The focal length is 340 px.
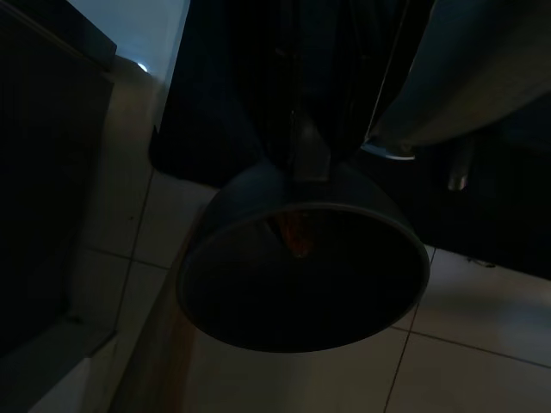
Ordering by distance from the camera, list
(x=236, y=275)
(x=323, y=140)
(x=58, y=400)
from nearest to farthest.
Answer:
(x=323, y=140) → (x=236, y=275) → (x=58, y=400)

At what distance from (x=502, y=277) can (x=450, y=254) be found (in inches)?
4.56

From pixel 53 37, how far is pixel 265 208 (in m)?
0.60

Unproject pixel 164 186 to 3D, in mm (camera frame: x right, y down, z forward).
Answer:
(-224, -46, 685)

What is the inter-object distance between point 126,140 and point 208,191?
7.62 inches

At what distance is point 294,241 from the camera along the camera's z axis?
13.9 centimetres

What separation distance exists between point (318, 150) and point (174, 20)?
72.8cm

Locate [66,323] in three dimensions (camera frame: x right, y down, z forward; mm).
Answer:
(-436, 236, 702)

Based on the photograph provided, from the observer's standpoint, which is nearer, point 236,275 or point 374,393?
point 236,275

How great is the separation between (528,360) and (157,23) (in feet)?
3.31

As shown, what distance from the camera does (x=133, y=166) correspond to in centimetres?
68.2

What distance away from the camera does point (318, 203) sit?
0.09 meters

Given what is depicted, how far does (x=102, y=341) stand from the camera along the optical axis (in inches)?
28.40

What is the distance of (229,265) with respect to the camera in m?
0.16

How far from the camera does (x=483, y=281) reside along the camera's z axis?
669mm

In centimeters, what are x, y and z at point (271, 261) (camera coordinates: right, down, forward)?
(-0.3, 2.6, 17.4)

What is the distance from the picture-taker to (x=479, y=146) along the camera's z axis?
2.097ft

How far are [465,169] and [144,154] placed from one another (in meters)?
0.61

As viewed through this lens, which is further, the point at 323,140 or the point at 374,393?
the point at 374,393

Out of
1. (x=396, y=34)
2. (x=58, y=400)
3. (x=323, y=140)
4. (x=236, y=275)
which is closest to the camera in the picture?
(x=396, y=34)

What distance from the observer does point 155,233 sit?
2.269 ft

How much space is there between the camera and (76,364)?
646 millimetres
